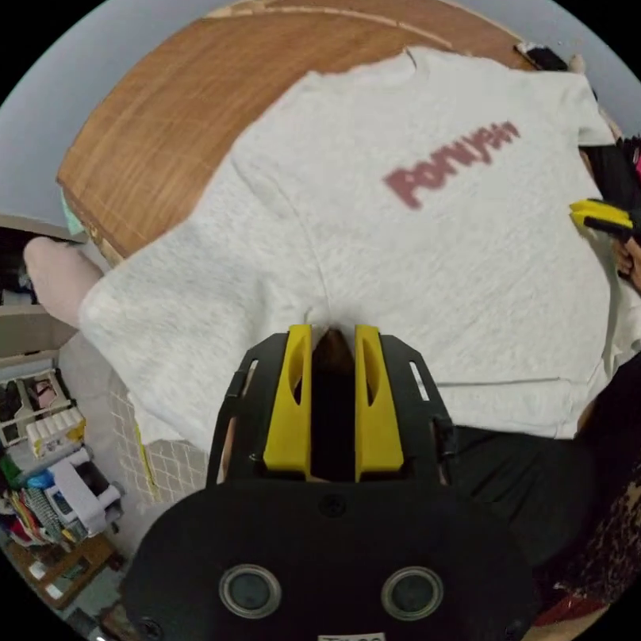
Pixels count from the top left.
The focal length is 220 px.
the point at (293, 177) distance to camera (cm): 26.1
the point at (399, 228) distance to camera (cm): 25.7
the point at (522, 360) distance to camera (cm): 25.0
